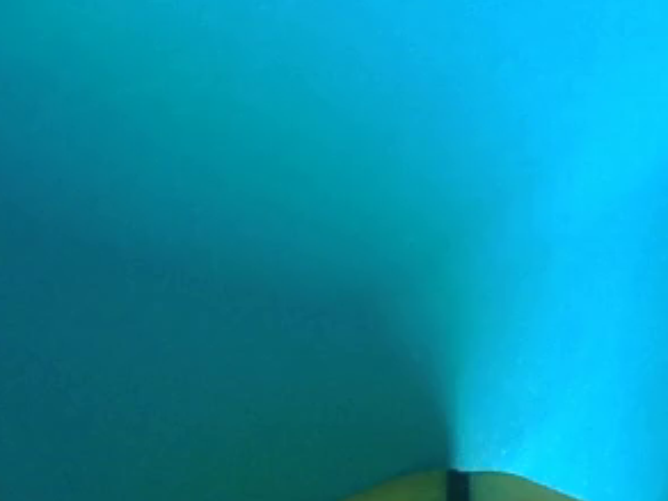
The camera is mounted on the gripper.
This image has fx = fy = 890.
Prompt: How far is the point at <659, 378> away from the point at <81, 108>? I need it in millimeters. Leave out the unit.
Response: 84

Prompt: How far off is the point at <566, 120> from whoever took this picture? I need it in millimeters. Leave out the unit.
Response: 89

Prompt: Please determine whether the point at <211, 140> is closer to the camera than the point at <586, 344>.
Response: Yes.

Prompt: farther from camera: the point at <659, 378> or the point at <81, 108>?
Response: point at <659, 378>

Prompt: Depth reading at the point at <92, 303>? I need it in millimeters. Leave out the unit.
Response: 68

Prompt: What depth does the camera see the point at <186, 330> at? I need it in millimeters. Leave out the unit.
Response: 73

